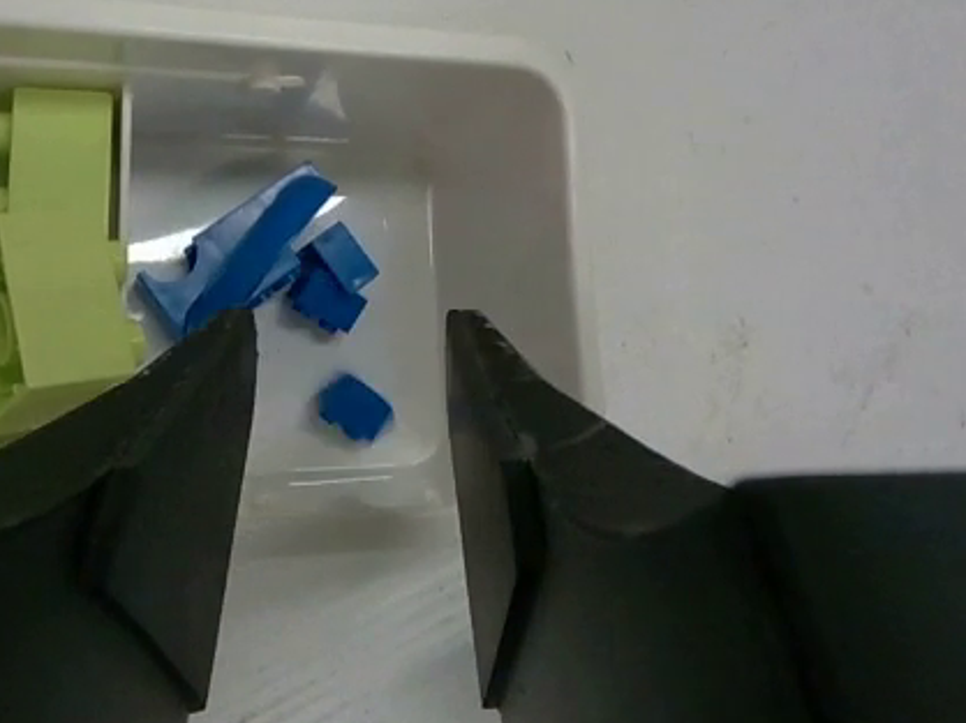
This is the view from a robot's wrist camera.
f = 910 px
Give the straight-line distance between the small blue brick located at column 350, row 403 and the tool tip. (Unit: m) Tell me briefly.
About 0.070 m straight-line.
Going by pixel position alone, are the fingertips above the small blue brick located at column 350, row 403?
Yes.
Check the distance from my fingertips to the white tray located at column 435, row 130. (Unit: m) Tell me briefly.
Looks like 0.079 m.
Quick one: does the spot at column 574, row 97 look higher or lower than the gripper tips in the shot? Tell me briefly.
The spot at column 574, row 97 is higher in the shot.
